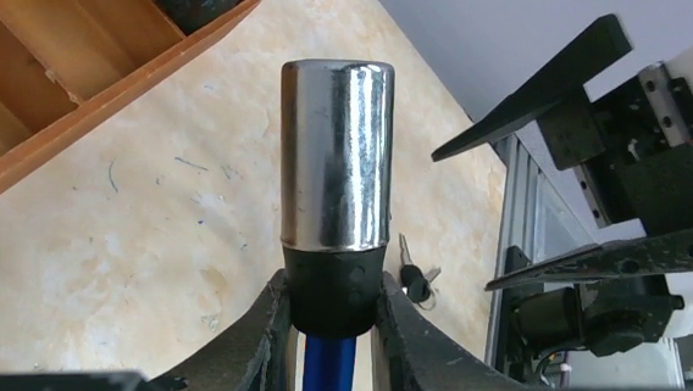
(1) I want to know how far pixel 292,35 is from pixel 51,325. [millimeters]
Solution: It comes to 318 millimeters.
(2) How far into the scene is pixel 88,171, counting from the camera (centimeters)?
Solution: The depth is 28.4 centimeters.
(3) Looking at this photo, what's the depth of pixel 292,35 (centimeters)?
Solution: Approximately 47.0 centimeters.
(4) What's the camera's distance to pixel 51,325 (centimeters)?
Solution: 24.1 centimeters or so.
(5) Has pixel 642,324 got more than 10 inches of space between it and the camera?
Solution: Yes.
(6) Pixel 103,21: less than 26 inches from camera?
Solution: Yes.
